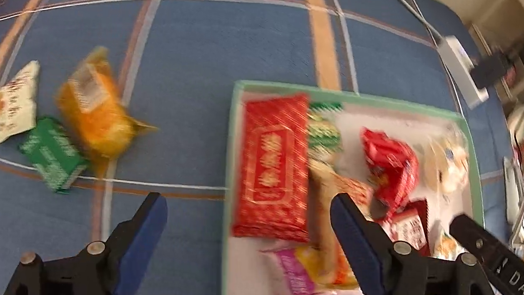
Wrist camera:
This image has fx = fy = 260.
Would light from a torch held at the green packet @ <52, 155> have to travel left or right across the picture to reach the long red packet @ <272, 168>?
right
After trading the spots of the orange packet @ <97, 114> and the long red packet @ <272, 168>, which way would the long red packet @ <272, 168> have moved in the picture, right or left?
left
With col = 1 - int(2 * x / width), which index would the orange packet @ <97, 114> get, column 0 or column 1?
column 1
